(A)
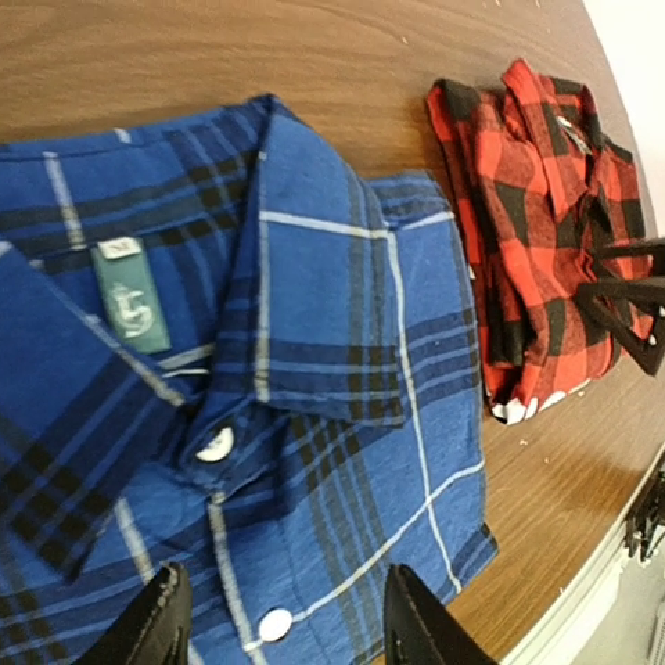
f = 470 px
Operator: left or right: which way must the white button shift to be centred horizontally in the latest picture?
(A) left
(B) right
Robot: B
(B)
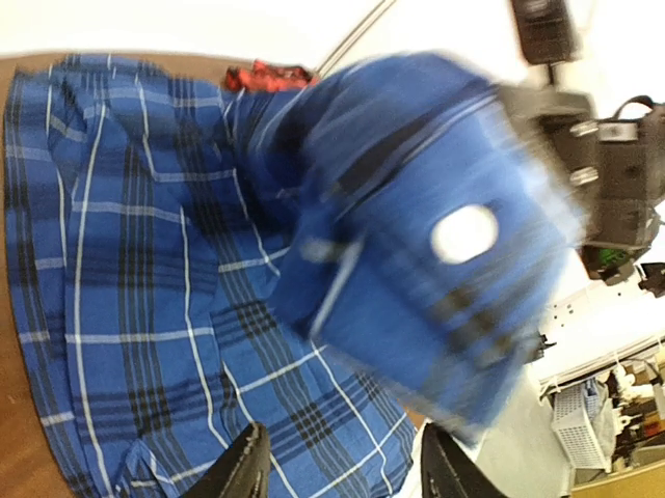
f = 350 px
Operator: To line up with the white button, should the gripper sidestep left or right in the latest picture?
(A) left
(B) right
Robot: B
